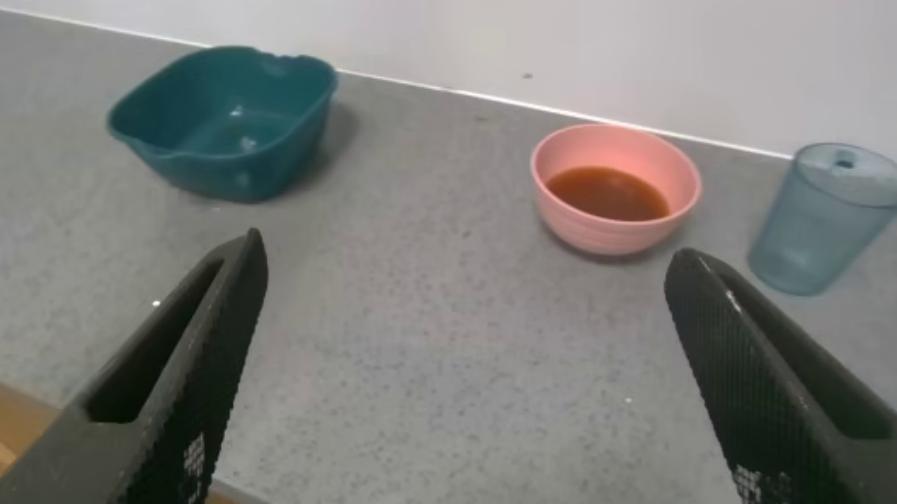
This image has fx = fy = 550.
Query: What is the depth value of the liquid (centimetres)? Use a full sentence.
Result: The depth of the liquid is 55 centimeters.
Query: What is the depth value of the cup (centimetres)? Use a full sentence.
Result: The depth of the cup is 42 centimeters.
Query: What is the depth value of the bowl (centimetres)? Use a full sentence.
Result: The depth of the bowl is 45 centimeters.
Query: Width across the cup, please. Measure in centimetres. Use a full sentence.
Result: To fit around the cup, the fingers should spread 8 centimeters.
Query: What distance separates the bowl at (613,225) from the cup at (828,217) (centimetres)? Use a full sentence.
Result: The estimated distance from the cup to the bowl is 16 centimeters.
